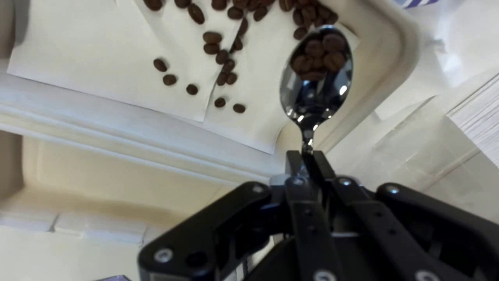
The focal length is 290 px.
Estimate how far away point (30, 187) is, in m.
0.263
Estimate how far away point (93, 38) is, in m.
0.179
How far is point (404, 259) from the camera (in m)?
0.074
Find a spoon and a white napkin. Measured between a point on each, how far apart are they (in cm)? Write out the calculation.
Spoon: pixel (316, 86), depth ≈ 14.7 cm
White napkin: pixel (87, 51), depth ≈ 18.3 cm
Offset across the image ≈ 14.1 cm
Depth offset = 18.3 - 14.7 = 3.6 cm
Total distance = sqrt(offset across the image^2 + depth offset^2) = sqrt(14.1^2 + 3.6^2) = 14.6 cm
